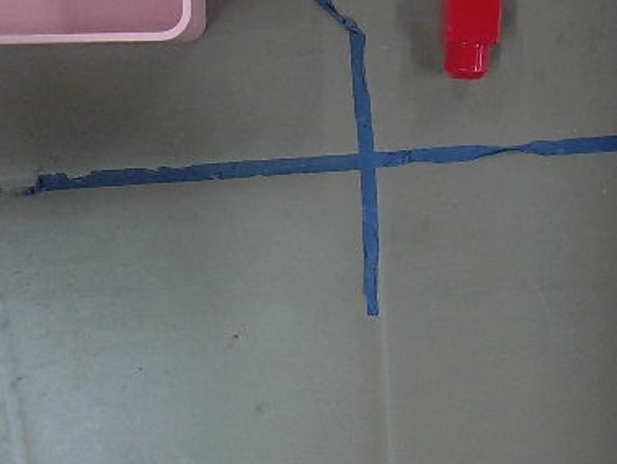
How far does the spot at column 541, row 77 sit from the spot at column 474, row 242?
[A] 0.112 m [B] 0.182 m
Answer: [A]
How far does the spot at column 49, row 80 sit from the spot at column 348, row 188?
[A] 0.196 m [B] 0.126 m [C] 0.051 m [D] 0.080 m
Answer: [A]
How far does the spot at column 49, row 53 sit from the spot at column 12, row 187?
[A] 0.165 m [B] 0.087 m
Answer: [B]
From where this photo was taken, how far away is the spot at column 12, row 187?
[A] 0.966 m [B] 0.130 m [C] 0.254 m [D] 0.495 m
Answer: [D]
